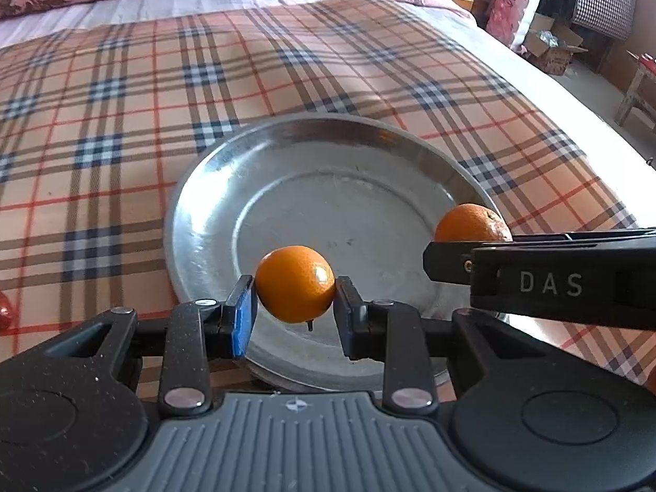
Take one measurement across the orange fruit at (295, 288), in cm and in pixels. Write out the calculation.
Actual size ≈ 2.9 cm
Opposite edges: (287, 246), (302, 322)
Apparent size = sqrt((302 - 287)^2 + (322 - 246)^2) = 77 px
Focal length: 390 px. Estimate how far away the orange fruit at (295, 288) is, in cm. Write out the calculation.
Depth = focal length * actual size / apparent size = 390 * 2.9 / 77 = 14.7 cm
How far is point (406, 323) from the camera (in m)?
0.09
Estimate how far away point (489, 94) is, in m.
0.36
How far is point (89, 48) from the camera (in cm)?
38.7
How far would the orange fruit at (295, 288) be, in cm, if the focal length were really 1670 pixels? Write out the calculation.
Depth = focal length * actual size / apparent size = 1670 * 2.9 / 77 = 62.9 cm
